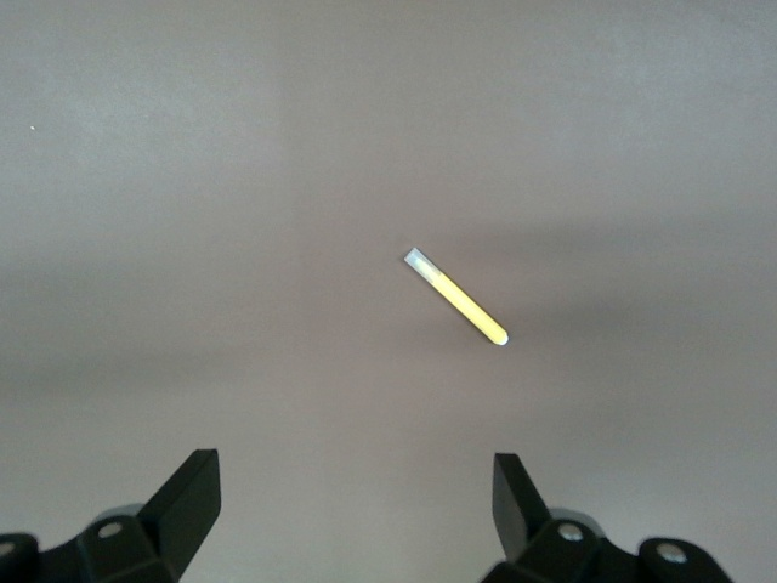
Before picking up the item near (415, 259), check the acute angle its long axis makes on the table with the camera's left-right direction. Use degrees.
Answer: 43
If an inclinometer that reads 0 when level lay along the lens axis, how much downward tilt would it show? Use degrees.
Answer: 74
